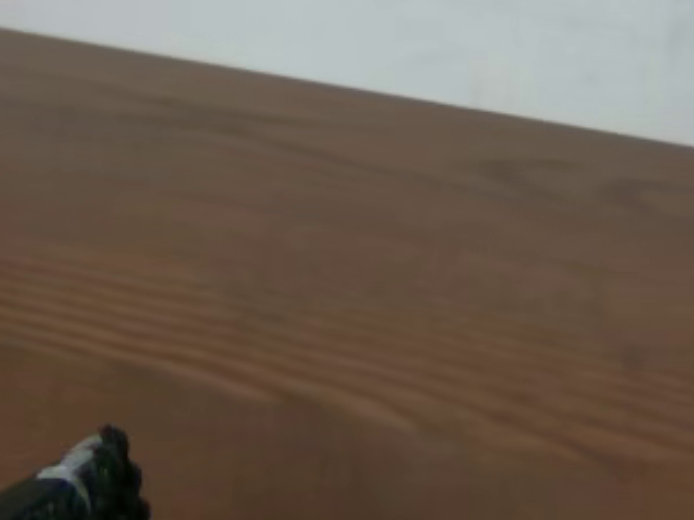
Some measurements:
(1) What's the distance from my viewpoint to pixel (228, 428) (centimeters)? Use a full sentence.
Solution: Pixel (228, 428) has a depth from the camera of 32.5 centimeters.
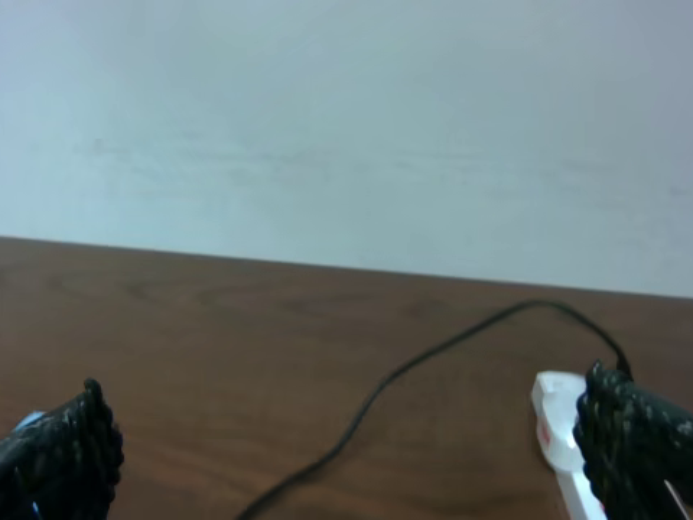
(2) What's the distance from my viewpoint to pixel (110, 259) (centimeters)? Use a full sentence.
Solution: Pixel (110, 259) has a depth from the camera of 64.6 centimeters.
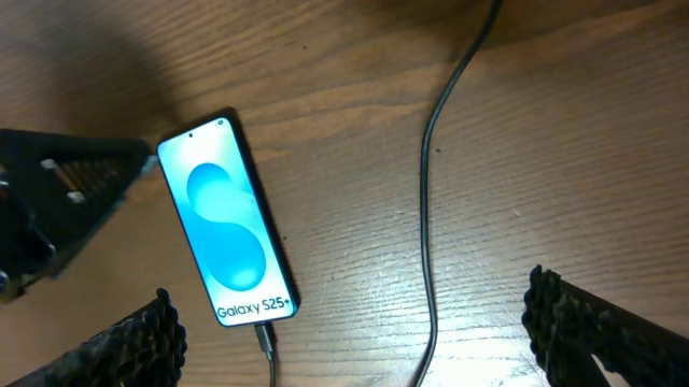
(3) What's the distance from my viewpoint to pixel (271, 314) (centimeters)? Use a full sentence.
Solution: Pixel (271, 314) has a depth from the camera of 26.5 centimeters.
